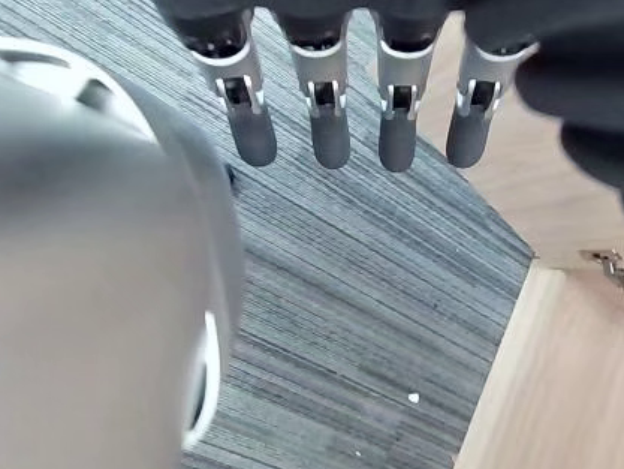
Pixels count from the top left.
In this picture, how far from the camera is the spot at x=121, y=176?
94 millimetres

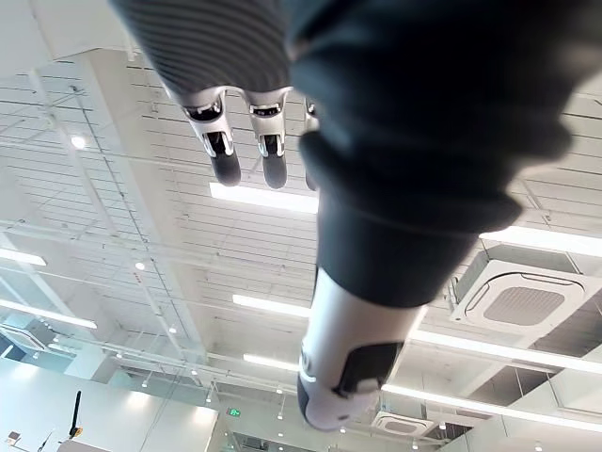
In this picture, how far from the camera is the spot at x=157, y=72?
67 millimetres

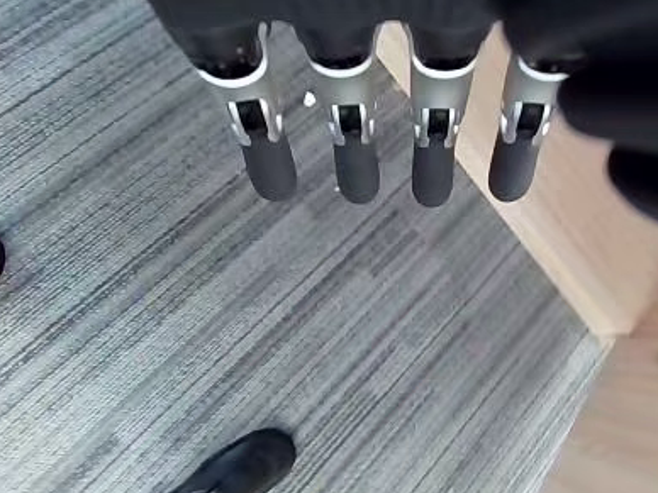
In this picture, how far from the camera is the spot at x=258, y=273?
610 millimetres

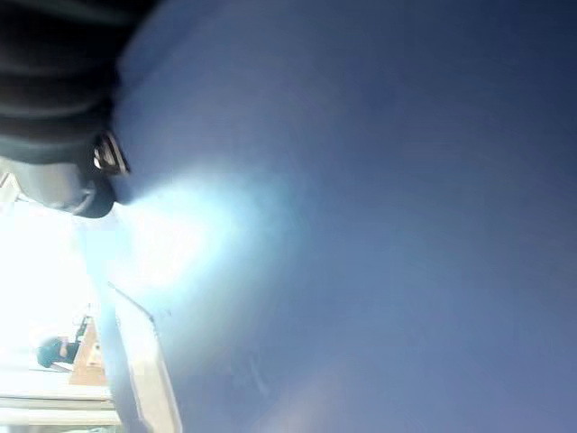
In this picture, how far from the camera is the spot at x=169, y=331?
128 millimetres

